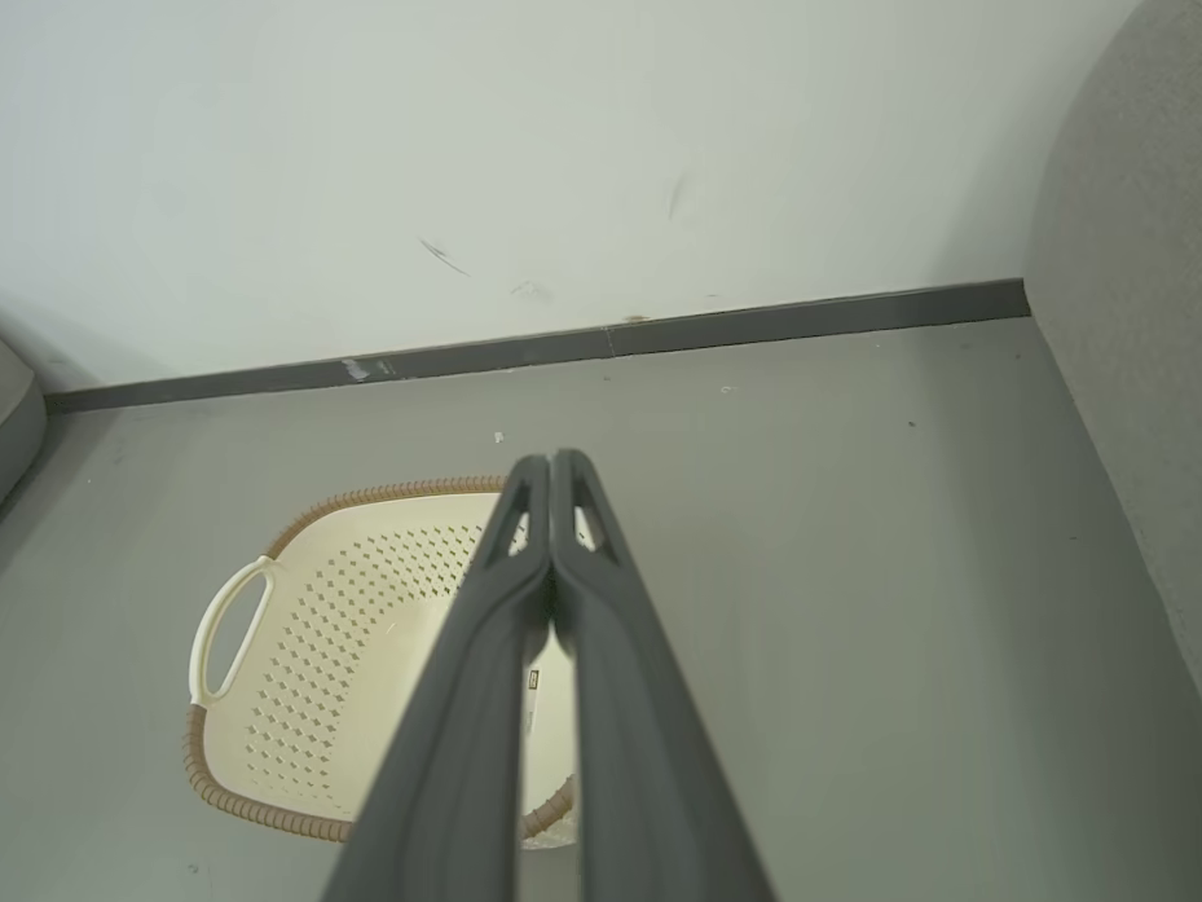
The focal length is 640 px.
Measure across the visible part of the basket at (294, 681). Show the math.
Physical size ≈ 22.9 cm
Endpoints: (236, 816), (380, 488)
Size in the image = √((380 - 236)² + (816 - 488)²) = 358 px
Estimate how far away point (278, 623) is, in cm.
48.3
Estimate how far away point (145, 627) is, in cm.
68.6
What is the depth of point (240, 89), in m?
0.558
